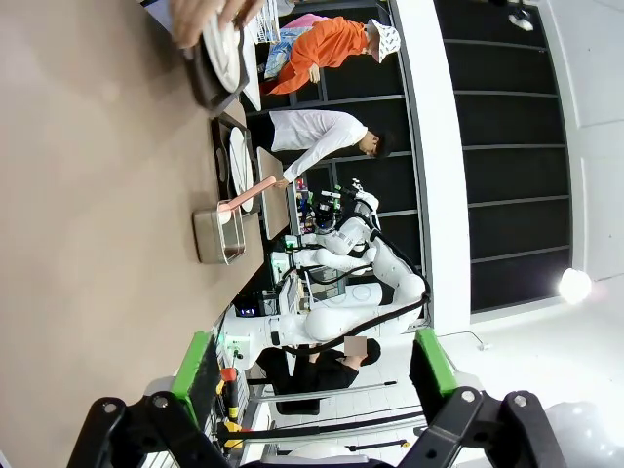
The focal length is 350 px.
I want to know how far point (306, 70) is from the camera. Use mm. 1837
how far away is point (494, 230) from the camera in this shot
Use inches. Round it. 191
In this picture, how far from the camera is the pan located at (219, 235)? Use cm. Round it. 64
